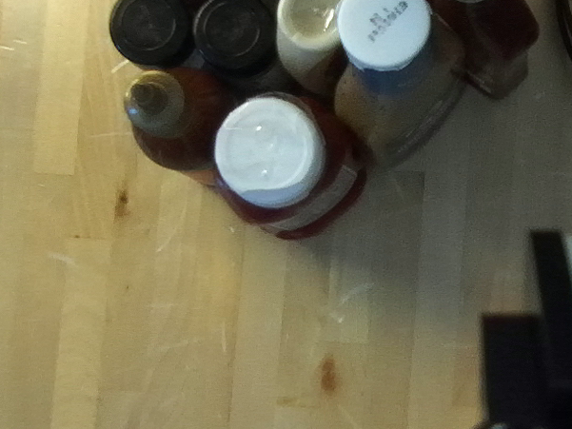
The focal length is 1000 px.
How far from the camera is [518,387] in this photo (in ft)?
0.43

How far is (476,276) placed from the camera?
0.63 metres

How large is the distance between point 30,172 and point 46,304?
8.6 cm

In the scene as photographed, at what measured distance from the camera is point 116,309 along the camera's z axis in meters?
0.67

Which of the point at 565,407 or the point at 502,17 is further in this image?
the point at 502,17

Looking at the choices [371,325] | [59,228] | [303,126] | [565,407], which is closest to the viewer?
[565,407]

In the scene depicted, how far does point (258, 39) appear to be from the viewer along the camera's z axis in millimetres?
557

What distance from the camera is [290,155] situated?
1.649ft

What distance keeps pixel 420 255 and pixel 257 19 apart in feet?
0.60

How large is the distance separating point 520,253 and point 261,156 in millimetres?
208

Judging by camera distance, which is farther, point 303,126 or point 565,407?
point 303,126

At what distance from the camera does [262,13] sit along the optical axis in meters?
0.56

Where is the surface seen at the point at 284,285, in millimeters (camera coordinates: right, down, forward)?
(1, 46, 649)

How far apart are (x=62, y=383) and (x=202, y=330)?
95 millimetres

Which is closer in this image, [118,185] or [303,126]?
[303,126]

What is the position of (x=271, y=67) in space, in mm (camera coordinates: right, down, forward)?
(-6, -82, 568)

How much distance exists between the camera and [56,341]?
2.202ft

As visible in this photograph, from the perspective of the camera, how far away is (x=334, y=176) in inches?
21.52

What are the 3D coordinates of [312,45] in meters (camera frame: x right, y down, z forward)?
(0.015, -0.087, 0.521)

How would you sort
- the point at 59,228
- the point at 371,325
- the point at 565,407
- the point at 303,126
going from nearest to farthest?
the point at 565,407 < the point at 303,126 < the point at 371,325 < the point at 59,228

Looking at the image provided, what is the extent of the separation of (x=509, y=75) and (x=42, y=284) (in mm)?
327

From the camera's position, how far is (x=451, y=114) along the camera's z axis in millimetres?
641
